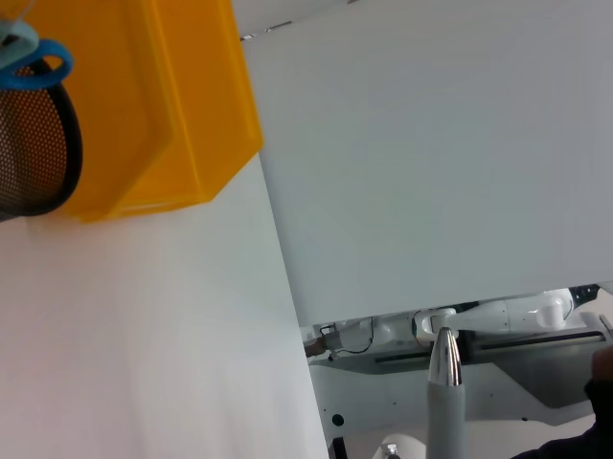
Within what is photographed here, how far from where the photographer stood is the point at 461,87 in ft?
2.337

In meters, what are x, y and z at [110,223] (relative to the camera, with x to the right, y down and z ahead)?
(-0.149, -0.007, 0.462)

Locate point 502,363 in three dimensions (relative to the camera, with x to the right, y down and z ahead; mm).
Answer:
(663, 434, 1926)

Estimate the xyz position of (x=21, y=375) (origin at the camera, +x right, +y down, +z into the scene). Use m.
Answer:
(-0.166, 0.086, 0.353)

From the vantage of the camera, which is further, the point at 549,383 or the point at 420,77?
the point at 549,383

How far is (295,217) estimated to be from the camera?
800 millimetres

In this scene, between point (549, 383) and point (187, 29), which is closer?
point (187, 29)

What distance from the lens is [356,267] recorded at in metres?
0.783

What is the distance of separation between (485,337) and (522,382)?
0.182 m

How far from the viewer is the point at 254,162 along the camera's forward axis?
0.764 meters

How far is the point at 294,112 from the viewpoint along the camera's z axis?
78.3 cm

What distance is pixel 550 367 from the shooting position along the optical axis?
188.1cm

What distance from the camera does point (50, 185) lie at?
0.277m

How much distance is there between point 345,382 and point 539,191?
5.029ft

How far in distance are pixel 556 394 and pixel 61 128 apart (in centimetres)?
193.6

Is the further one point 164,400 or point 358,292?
point 358,292

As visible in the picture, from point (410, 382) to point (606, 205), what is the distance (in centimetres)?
147.0

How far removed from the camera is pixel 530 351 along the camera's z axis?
1.897 metres

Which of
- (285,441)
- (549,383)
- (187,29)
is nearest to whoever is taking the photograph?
(187,29)

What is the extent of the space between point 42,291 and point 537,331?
1.711 m

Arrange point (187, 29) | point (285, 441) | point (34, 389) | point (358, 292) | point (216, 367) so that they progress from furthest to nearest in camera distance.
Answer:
point (358, 292)
point (285, 441)
point (216, 367)
point (187, 29)
point (34, 389)

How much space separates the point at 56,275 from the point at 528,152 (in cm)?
54.3

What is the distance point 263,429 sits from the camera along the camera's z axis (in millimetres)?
634
